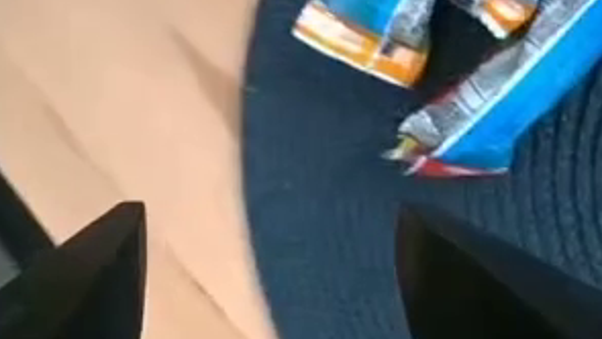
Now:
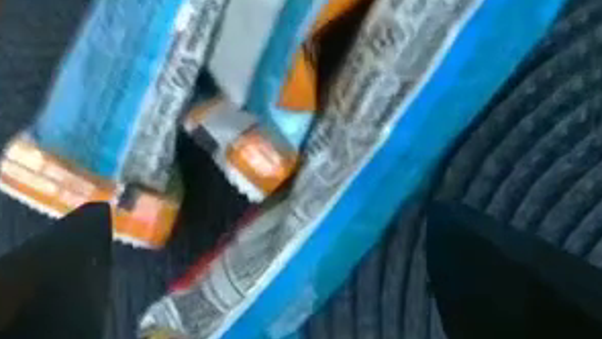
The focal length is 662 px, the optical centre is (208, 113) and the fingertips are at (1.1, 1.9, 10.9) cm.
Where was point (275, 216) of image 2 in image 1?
[513, 51]
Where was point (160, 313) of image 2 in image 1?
[416, 120]
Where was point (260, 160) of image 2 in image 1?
[506, 8]
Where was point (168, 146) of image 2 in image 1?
[428, 7]
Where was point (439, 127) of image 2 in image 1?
out of view
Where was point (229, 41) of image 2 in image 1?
out of view
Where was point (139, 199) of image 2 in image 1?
[397, 49]
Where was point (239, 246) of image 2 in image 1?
[483, 72]
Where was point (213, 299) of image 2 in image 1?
[461, 105]
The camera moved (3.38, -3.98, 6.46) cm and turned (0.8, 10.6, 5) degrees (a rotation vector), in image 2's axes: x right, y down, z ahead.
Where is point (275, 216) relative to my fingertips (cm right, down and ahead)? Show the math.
In image 1: (513, 51)
Lens distortion: small
With the camera's turn undone = (513, 51) rotated by (-0.8, -10.6, -5) degrees = (369, 44)
Shift in y = 44 - 216 = -172 px
Pixels from centre = 44 - 113 = -69 px
Depth = (focal length × move down - pixels from centre × move ahead) / shift = (662 × (-3.98) - (-69) × 6.46) / (-172) = (-2634.76 - (-445.74)) / (-172) = -2189.02 / (-172) = 12.7 cm
Right of the camera = (x - centre x) × depth / focal length = (275 - 208) × 12.7 / 662 = 1.3 cm
Down from the camera = (y - centre y) × depth / focal length = (216 - 113) × 12.7 / 662 = 2.0 cm
Offset = (right, down, depth) - fingertips = (1.3, 2.0, 12.7) - (1.1, 1.9, 10.9) = (0.2, 0.1, 1.8) cm
If I closed now, would that point be between the fingertips? no
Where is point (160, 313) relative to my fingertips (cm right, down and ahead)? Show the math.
In image 1: (416, 120)
Lens distortion: small
With the camera's turn undone = (416, 120) rotated by (-0.8, -10.6, -5) degrees = (288, 117)
Shift in y = 117 - 313 = -196 px
Pixels from centre = 117 - 113 = 4 px
Depth = (focal length × move down - pixels from centre × move ahead) / shift = (662 × (-3.98) - 4 × 6.46) / (-196) = (-2634.76 - 25.84) / (-196) = -2660.6 / (-196) = 13.6 cm
Right of the camera = (x - centre x) × depth / focal length = (160 - 208) × 13.6 / 662 = -1.0 cm
Down from the camera = (y - centre y) × depth / focal length = (313 - 113) × 13.6 / 662 = 4.1 cm
Offset = (right, down, depth) - fingertips = (-1.0, 4.1, 13.6) - (1.1, 1.9, 10.9) = (-2.1, 2.2, 2.7) cm
If I closed now, would that point be between the fingertips? no
